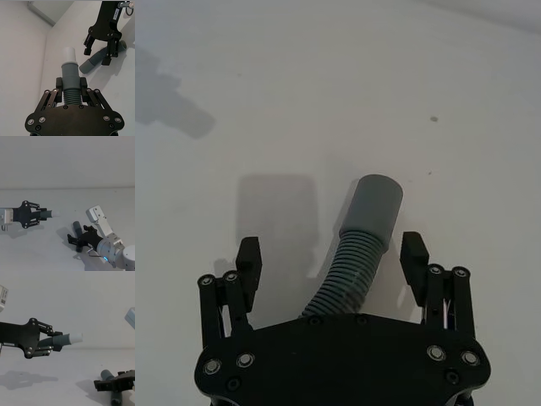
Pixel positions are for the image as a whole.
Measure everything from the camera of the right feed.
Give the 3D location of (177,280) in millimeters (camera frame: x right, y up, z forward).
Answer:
(-93, -45, 186)

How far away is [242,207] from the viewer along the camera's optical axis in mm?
208

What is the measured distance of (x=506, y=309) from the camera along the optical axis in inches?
7.70

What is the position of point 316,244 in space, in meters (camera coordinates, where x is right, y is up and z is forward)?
(-0.013, -0.025, 0.201)

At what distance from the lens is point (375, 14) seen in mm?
317

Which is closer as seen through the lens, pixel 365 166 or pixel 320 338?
pixel 320 338

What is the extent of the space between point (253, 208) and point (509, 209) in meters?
0.166

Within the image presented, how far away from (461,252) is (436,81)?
0.146 metres

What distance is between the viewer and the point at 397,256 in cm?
20.8

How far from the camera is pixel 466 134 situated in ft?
0.818

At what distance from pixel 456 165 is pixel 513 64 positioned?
0.432 feet

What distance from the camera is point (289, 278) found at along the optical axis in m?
0.192

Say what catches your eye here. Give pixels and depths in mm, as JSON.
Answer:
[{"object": "table", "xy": [139, 280], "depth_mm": 186}]

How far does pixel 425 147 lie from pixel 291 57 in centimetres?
13.8

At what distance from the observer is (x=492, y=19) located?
0.326 metres

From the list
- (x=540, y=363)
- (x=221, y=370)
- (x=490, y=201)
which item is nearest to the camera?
(x=221, y=370)

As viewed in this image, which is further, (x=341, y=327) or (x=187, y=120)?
(x=187, y=120)

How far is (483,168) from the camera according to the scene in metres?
0.236
